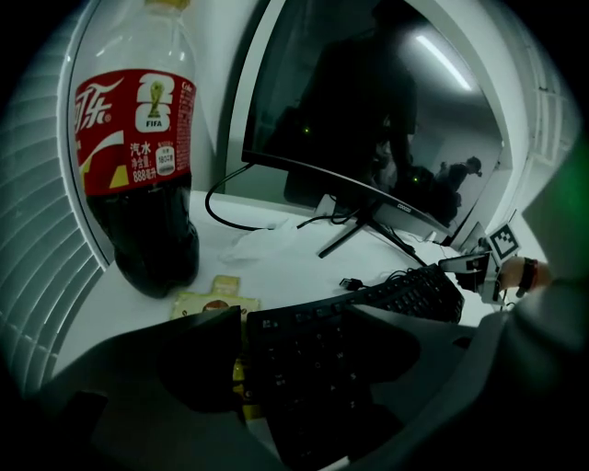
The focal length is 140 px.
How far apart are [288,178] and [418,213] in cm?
30.0

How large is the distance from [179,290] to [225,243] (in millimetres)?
85

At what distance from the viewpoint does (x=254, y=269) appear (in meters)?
0.161

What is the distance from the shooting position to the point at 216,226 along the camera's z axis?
202mm

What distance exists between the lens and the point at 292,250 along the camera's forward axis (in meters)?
0.207

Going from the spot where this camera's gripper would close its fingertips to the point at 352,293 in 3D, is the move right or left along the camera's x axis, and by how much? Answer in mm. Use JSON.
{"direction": "right", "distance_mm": 56}

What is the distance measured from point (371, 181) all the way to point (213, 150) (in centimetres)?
54.1

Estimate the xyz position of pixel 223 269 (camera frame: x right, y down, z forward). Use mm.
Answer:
(-81, 37, 148)

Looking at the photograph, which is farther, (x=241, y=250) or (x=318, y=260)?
(x=318, y=260)

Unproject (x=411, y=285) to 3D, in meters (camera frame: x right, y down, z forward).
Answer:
(0.178, 0.073, 0.166)

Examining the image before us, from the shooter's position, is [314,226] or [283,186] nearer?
[314,226]

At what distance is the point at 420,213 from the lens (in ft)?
0.803

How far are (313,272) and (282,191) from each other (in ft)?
0.743

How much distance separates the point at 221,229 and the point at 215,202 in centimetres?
10.1

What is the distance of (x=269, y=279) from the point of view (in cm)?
15.6

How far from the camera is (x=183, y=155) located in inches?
2.58

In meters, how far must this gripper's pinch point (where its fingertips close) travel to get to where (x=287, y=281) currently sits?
0.052

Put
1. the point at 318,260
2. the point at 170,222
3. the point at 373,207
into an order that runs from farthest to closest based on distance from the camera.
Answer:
the point at 373,207, the point at 318,260, the point at 170,222

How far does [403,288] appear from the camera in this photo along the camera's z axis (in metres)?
0.159

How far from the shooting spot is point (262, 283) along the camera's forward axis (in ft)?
0.488

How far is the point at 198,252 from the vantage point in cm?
12.3

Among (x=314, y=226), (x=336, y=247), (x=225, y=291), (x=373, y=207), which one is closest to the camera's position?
(x=225, y=291)

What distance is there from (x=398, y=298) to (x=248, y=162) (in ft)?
0.880

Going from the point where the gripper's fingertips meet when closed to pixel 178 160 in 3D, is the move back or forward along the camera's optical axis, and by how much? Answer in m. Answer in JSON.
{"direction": "back", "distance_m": 0.049}

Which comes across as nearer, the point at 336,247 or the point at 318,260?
the point at 318,260

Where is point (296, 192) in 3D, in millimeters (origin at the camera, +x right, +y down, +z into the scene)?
(7, -103, 313)

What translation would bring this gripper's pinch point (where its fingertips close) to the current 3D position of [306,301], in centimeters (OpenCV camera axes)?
(0.6, 1.7, 3.5)
